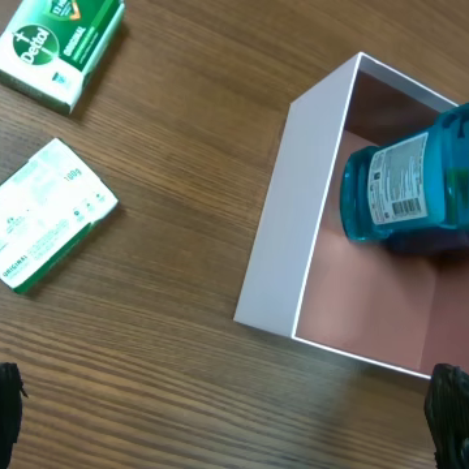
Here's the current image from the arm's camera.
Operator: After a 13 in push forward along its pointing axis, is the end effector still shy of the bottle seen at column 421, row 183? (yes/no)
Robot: No
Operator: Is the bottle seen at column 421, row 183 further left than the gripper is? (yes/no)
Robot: No
